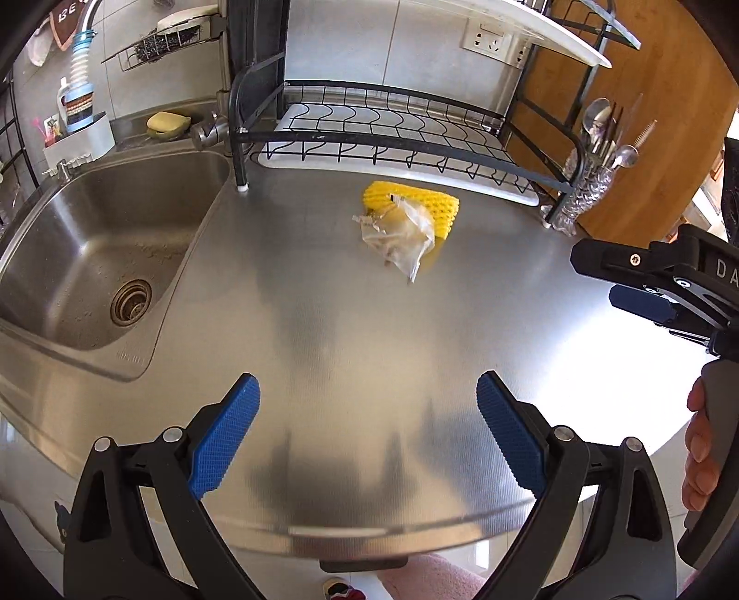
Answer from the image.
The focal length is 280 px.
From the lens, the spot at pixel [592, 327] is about 247mm away.
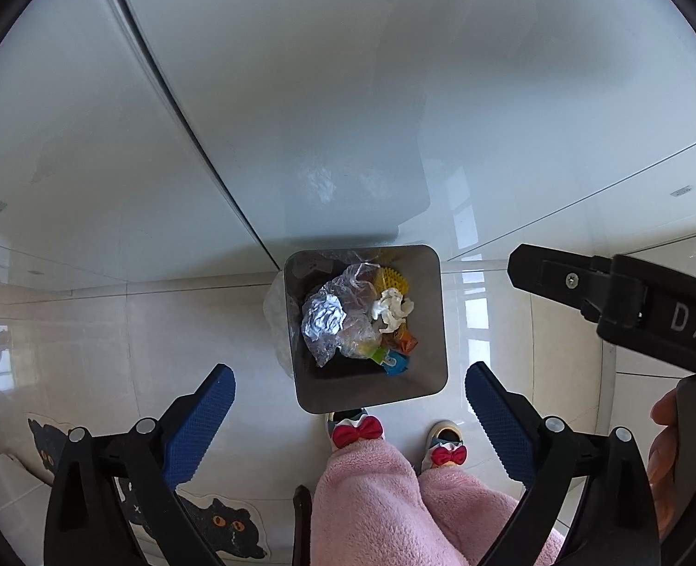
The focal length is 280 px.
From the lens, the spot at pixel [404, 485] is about 401mm away.
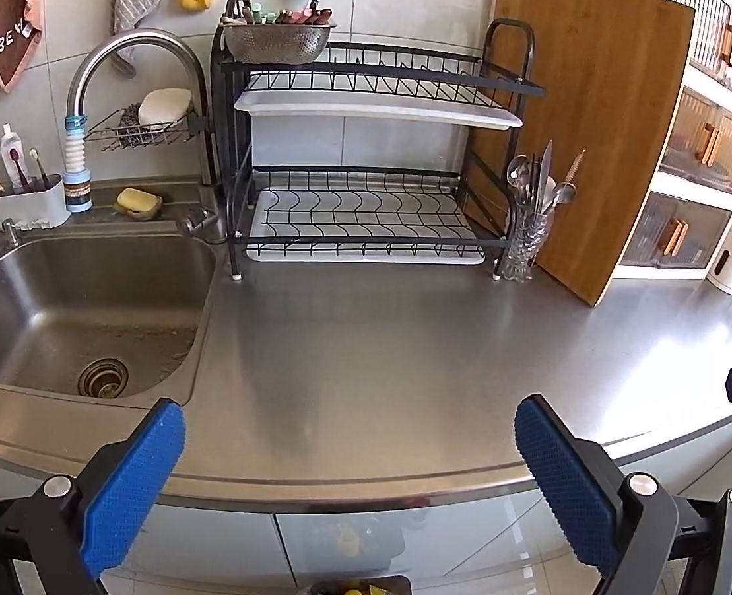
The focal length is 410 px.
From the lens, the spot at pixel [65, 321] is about 721mm away.
